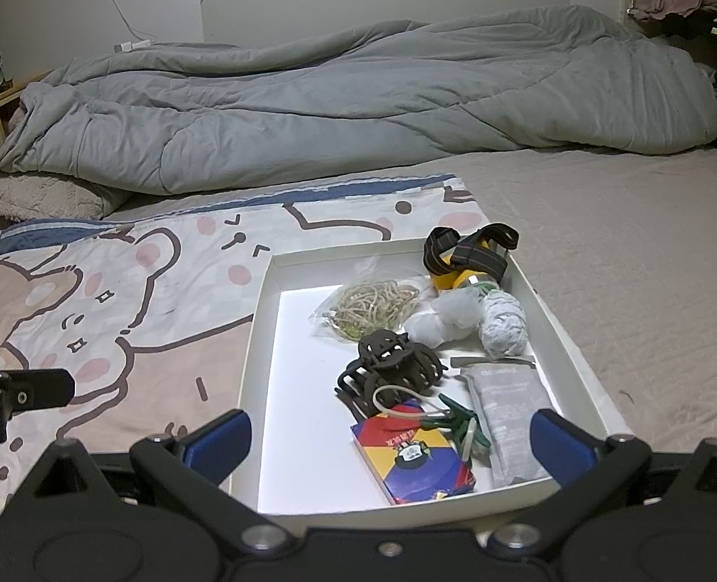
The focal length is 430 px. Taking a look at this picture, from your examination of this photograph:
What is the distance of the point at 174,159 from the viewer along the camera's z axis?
0.778m

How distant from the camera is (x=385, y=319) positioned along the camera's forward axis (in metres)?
0.431

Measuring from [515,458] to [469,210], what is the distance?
0.403 metres

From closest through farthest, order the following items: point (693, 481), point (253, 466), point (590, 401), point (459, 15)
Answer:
point (693, 481) → point (590, 401) → point (253, 466) → point (459, 15)

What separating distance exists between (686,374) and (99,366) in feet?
2.158

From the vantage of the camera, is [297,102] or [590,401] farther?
[297,102]

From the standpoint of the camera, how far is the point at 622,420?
0.310 meters

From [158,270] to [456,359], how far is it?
1.439 ft

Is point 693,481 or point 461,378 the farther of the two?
point 461,378

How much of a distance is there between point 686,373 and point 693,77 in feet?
3.075

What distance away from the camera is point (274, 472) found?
0.328 m

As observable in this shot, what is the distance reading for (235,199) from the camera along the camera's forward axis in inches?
30.82

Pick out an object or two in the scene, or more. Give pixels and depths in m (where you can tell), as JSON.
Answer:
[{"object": "colourful card box", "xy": [414, 461], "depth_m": 0.300}, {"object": "grey pouch", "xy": [513, 414], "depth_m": 0.318}, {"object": "shallow white tray", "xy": [260, 344], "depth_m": 0.414}, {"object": "rumpled grey duvet", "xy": [356, 101], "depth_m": 0.808}, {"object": "pillow", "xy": [20, 199]}]

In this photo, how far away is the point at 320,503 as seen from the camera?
11.90 inches

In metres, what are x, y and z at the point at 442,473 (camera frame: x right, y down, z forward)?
(0.059, 0.131, 0.287)

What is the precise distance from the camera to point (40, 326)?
20.24 inches

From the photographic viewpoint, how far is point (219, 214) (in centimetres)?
64.2

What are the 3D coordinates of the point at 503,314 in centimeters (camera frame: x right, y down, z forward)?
(13.4, 2.2, 38.9)
